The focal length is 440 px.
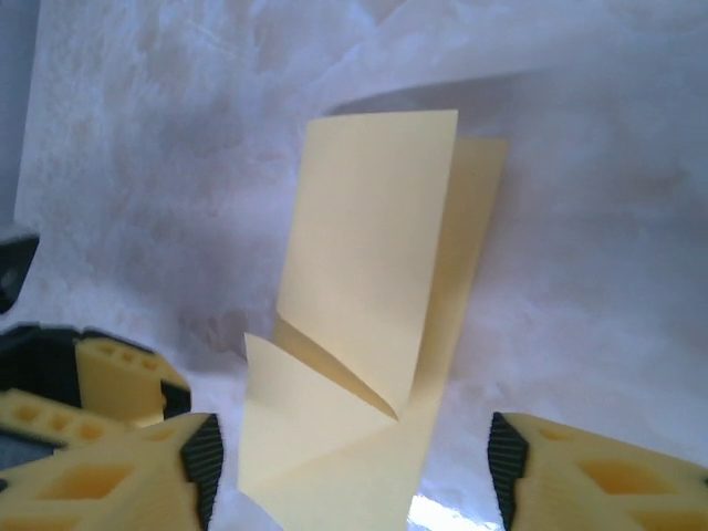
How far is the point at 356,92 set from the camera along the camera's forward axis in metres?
0.209

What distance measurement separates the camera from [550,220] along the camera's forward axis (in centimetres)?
14.8

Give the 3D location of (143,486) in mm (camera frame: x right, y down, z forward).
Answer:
(-33, 34, 68)

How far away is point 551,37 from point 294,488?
0.729 feet

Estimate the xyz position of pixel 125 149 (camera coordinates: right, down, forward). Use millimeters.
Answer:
(-197, -104, 372)

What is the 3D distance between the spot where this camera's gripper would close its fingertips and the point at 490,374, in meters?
0.080

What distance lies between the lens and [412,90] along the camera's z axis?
0.619 feet

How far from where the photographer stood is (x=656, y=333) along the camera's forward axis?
126mm

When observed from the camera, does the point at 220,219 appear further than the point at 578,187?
Yes

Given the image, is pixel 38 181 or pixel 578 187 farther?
pixel 38 181

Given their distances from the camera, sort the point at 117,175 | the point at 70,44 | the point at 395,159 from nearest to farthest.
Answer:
the point at 395,159
the point at 117,175
the point at 70,44

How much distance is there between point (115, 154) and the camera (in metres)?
0.385

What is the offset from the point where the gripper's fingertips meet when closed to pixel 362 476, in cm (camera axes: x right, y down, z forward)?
(0.3, 5.4, 9.5)

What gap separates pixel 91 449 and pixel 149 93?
0.350 metres

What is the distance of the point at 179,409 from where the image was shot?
0.733 ft

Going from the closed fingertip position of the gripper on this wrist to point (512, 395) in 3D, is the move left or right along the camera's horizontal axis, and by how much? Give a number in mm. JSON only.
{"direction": "right", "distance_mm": 55}

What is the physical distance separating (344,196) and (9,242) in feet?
0.462

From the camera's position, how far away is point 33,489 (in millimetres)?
64

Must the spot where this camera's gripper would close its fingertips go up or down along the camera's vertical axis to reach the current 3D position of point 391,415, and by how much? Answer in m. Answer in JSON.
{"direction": "down", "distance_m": 0.024}

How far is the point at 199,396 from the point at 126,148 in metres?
0.231

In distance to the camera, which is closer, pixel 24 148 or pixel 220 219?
pixel 220 219

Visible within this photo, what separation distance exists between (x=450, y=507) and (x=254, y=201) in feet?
0.598

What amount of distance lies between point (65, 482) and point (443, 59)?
0.185 meters

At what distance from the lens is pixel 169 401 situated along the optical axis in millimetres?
222

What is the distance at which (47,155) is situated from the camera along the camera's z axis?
0.513 m

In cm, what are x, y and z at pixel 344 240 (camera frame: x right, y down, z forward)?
(-0.4, -1.3, 19.3)

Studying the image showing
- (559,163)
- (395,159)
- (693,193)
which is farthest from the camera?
(395,159)
